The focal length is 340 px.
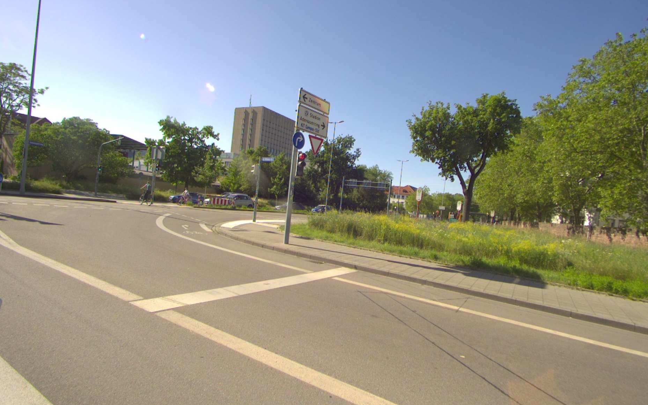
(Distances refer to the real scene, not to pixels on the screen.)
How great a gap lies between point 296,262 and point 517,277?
6490mm

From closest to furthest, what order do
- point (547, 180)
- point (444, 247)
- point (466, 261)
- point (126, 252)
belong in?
point (126, 252) < point (466, 261) < point (444, 247) < point (547, 180)

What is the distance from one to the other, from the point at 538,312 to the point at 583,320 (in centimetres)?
80

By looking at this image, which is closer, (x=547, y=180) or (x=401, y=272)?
(x=401, y=272)

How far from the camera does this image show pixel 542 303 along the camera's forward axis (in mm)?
7448

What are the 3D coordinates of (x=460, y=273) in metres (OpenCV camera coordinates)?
(4.01, 1.99, 10.04)

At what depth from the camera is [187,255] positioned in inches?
336

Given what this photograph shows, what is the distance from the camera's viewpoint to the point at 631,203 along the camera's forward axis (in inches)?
1104

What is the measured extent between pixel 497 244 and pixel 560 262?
1896 mm

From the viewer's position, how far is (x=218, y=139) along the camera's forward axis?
184 ft

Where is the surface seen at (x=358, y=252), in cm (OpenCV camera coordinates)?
(123, 170, 1219)

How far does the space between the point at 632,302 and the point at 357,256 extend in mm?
7109

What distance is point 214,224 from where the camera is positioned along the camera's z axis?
55.1 feet

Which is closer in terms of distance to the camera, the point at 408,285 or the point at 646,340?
the point at 646,340

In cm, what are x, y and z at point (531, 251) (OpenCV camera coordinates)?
(704, 161, 1164)

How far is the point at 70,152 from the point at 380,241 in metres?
38.0

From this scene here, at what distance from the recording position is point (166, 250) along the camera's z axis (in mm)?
8939

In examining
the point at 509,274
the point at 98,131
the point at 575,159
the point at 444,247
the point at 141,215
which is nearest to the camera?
the point at 509,274

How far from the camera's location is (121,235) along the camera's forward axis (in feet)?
34.0

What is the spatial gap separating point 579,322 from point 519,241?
22.9 ft

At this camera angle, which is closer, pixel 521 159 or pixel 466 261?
pixel 466 261

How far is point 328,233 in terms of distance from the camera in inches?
594

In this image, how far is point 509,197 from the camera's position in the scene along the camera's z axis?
51684 millimetres
